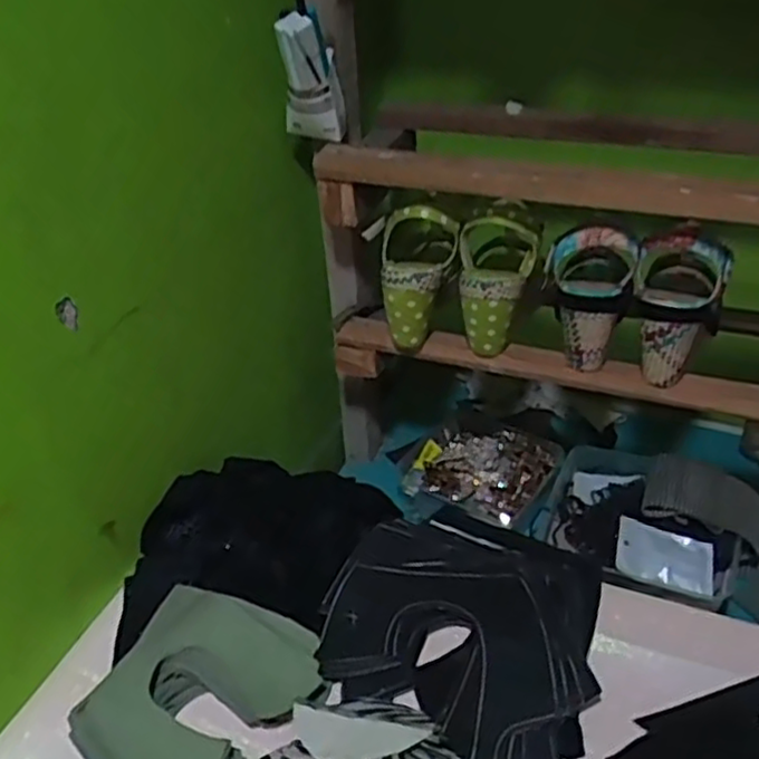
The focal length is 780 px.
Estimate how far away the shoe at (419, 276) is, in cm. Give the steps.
Opposite edges: (428, 205), (397, 349)
Physical size parallel to the image plane ~ 15.2 cm
Size in pixels = sqrt((428 - 397)**2 + (349 - 205)**2) = 147 px
Depth = focal length * physical size / size in pixels = 780 * 15.2 / 147 = 80.7 cm
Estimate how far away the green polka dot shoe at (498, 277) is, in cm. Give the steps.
Opposite edges: (505, 216), (478, 356)
Physical size parallel to the image plane ~ 14.0 cm
Size in pixels = sqrt((505 - 478)**2 + (356 - 216)**2) = 143 px
Depth = focal length * physical size / size in pixels = 780 * 14.0 / 143 = 76.4 cm
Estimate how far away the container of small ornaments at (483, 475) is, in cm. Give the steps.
Opposite edges: (420, 448), (542, 490)
Physical size parallel to the image plane ~ 15.5 cm
Size in pixels = sqrt((542 - 420)**2 + (490 - 448)**2) = 129 px
Depth = focal length * physical size / size in pixels = 780 * 15.5 / 129 = 93.7 cm
